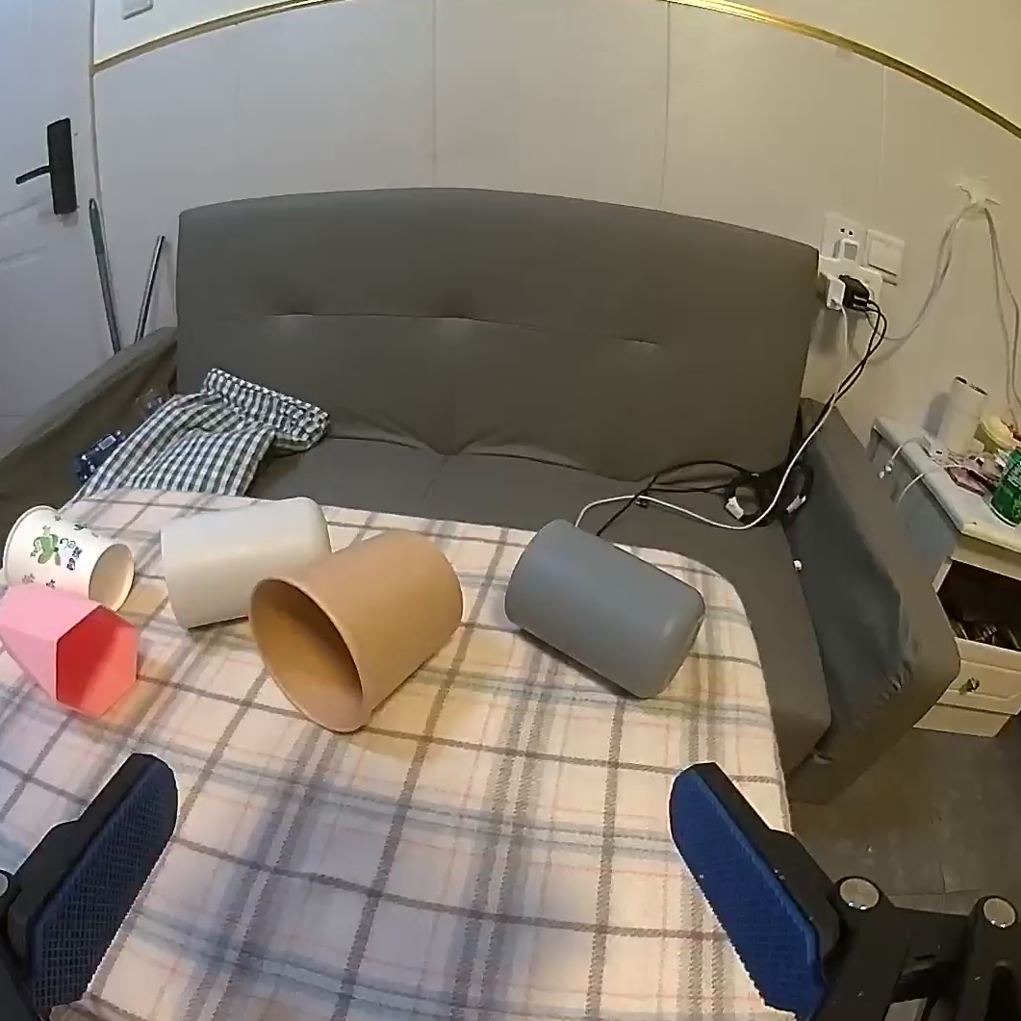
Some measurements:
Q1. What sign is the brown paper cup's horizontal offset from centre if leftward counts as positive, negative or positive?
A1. positive

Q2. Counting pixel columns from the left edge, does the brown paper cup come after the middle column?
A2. no

